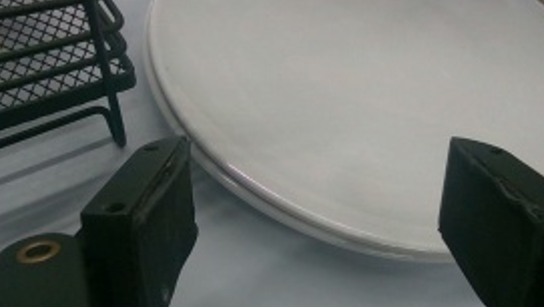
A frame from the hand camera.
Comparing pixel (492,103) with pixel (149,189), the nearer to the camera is pixel (149,189).
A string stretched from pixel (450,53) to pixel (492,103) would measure 36 mm.
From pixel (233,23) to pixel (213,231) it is 105 mm.
